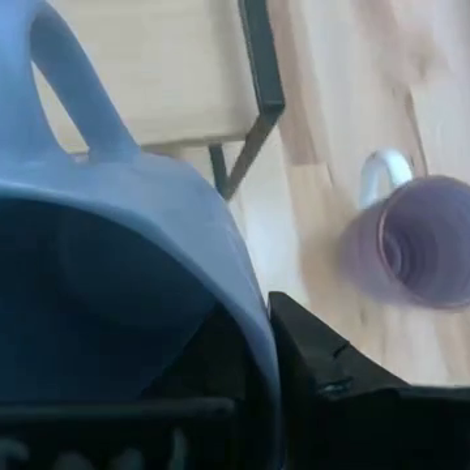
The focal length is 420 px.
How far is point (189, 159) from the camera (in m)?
0.364
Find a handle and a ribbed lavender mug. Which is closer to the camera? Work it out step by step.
Handle: at (11, 31), depth ~ 8.1 cm
Ribbed lavender mug: at (422, 236), depth ~ 32.7 cm
Depths: 8.1 < 32.7
Answer: handle
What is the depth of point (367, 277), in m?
0.287
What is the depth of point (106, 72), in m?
0.215
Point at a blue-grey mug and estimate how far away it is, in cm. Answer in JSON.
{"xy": [25, 291], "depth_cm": 12.8}
